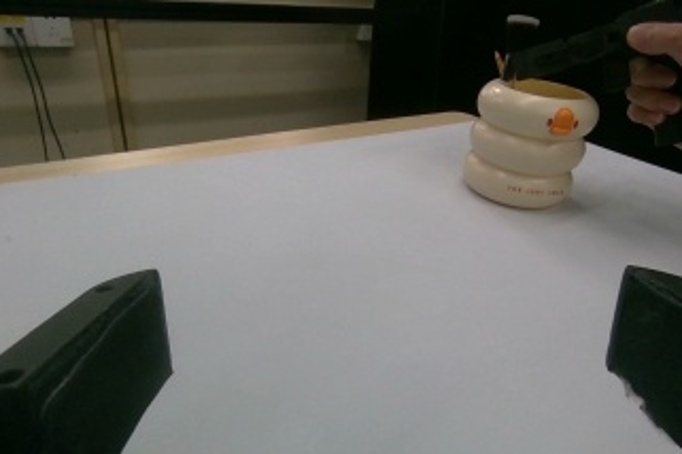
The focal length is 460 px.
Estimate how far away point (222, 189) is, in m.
0.397
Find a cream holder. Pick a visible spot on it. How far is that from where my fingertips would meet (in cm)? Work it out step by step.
Where the fingertips would meet: at (381, 285), depth ~ 11.4 cm
Cream holder: at (532, 128), depth ~ 37.8 cm
Ahead = object depth - fingertip depth = 37.8 - 11.4 = 26.4 cm
Right of the fingertips ~ 14.6 cm
Down from the fingertips ~ -11.2 cm
Straight-line distance = sqrt(ahead**2 + right**2 + down**2) = sqrt(26.4**2 + 14.6**2 + (-11.2)**2) = 32.2 cm
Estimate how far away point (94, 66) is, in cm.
129.6
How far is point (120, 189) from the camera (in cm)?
37.8
